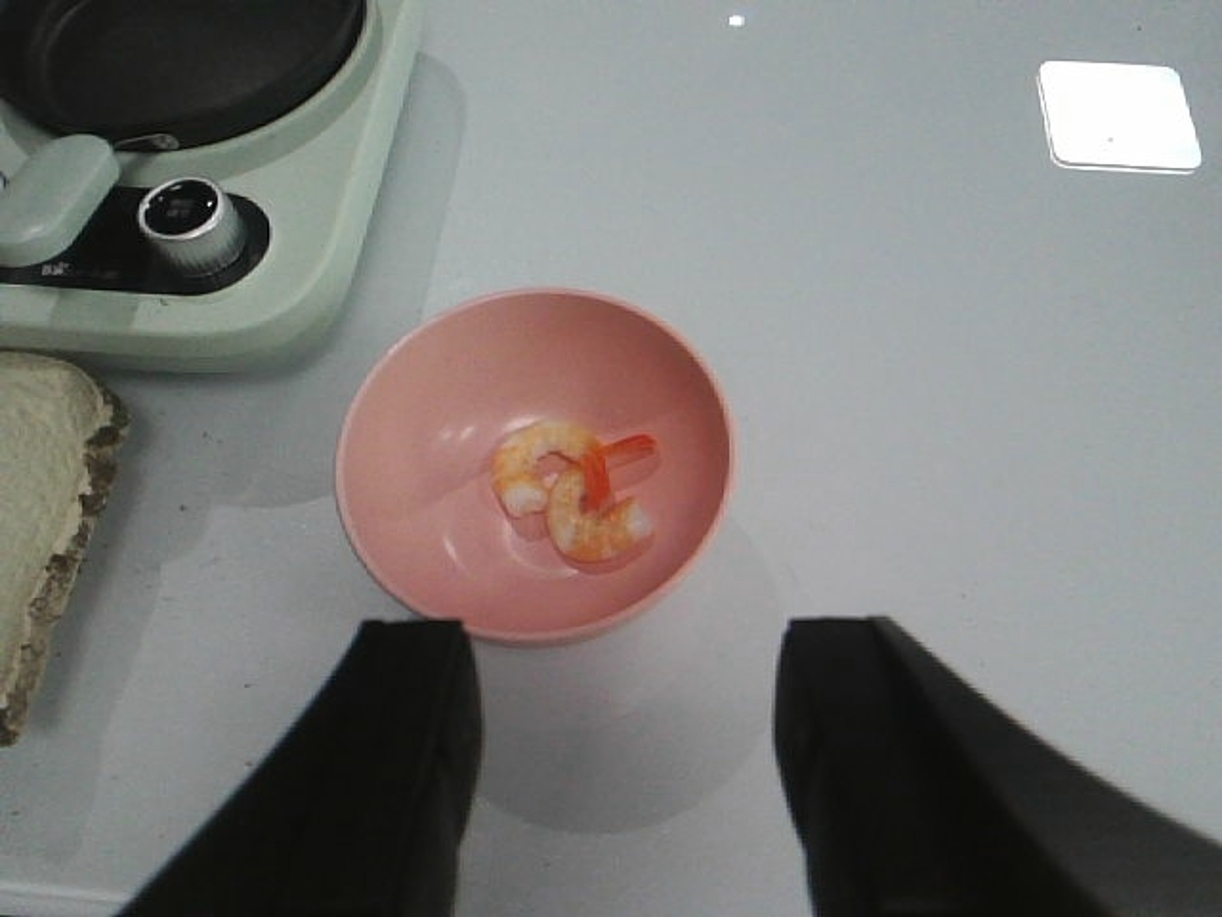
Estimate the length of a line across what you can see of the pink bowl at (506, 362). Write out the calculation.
Physical size ≈ 13.4 cm
Edges: (337, 466), (732, 466)
Size in the image = 732 - 337 = 395 px
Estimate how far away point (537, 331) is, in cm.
35.8
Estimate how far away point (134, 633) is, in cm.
34.8
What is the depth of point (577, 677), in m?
0.335
